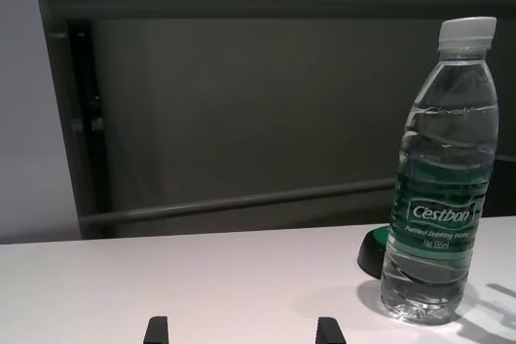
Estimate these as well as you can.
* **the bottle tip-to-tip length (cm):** 23
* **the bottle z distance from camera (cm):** 26
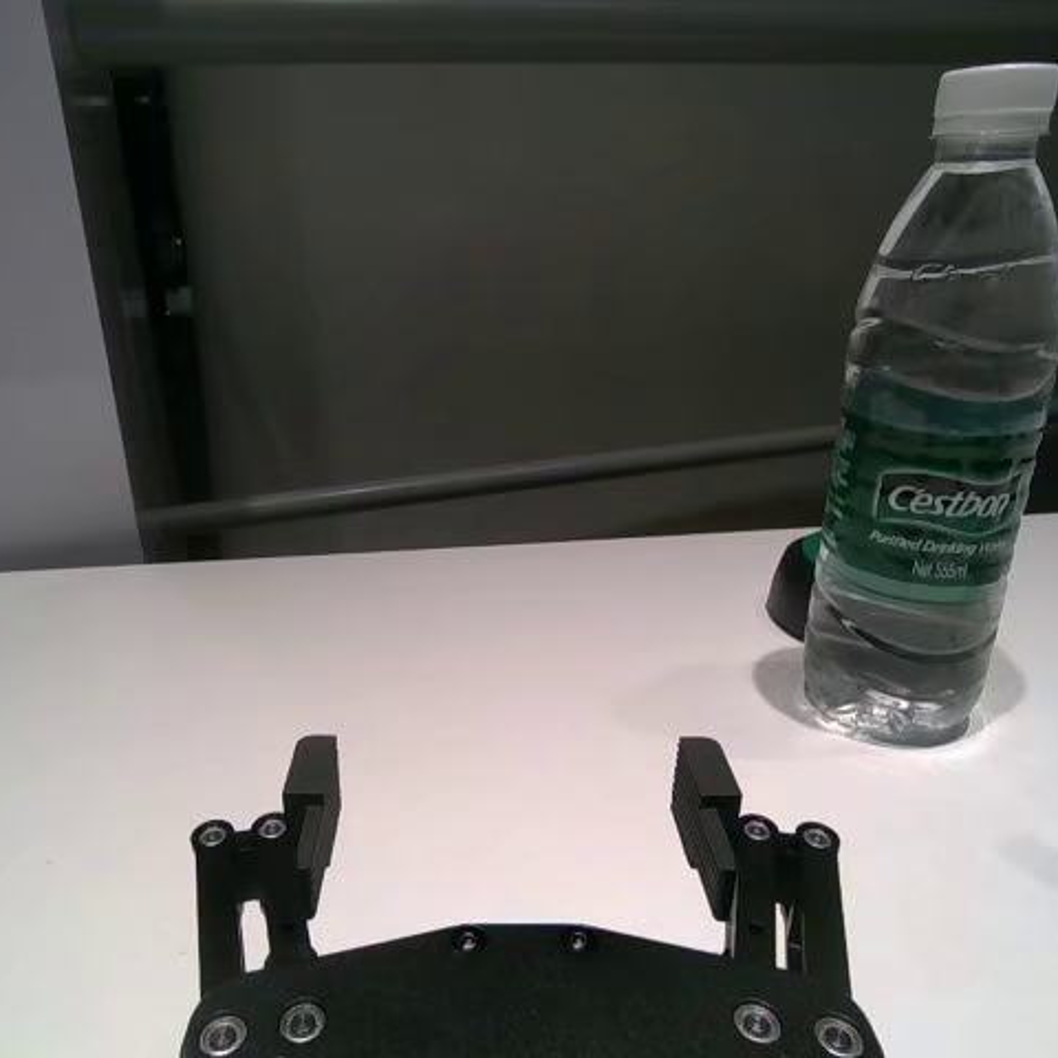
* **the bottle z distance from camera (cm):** 26
